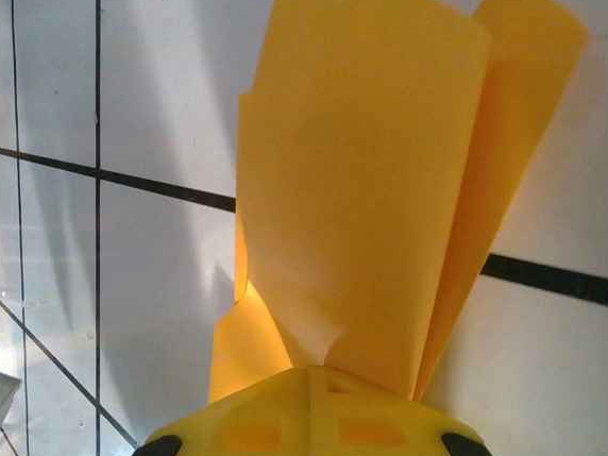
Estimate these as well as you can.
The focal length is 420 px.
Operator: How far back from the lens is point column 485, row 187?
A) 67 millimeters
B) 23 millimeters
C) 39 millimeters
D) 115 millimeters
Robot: A
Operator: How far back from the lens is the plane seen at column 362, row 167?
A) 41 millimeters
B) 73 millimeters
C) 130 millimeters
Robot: B
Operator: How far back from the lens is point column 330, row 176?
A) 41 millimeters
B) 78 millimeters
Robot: B
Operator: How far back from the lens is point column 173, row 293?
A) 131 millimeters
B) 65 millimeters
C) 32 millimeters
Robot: A
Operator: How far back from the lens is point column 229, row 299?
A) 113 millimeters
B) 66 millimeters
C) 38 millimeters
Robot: A
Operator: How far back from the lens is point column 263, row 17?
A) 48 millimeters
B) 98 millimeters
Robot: B
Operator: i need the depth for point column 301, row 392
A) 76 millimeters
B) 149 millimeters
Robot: A
